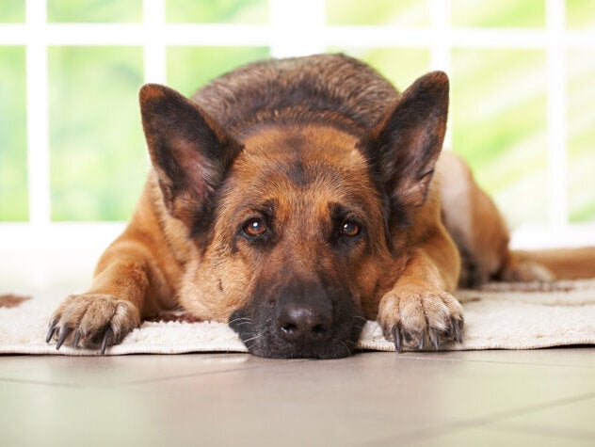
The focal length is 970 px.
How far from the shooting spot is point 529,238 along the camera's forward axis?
23.8 feet

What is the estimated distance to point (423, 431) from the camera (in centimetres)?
142

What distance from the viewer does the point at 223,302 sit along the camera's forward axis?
2934 millimetres

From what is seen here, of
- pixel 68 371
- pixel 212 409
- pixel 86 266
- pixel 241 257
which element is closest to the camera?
pixel 212 409

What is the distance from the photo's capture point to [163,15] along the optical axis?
6812 millimetres

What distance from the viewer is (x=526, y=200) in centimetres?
729

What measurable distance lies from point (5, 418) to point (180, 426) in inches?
12.4

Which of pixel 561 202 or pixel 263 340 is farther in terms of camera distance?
pixel 561 202

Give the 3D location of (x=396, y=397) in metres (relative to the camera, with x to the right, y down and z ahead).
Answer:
(0.18, 0.31, 1.73)

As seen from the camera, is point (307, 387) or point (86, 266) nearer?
point (307, 387)

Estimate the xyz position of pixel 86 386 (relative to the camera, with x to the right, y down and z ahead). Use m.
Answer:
(-0.42, 0.32, 1.92)

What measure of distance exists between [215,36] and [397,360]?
16.3 ft

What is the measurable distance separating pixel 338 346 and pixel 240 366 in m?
0.29

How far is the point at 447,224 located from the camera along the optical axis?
4.38 m

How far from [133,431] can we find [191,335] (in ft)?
3.65

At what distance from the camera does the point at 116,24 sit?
22.4ft

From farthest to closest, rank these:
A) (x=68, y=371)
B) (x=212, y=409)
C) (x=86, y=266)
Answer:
(x=86, y=266), (x=68, y=371), (x=212, y=409)

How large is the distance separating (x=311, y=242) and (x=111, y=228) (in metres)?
4.52

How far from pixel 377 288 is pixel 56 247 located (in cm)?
441

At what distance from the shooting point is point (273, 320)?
241 centimetres

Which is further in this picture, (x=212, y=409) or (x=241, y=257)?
(x=241, y=257)

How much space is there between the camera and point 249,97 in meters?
3.51

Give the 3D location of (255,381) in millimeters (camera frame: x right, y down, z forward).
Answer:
(-85, 321, 1963)
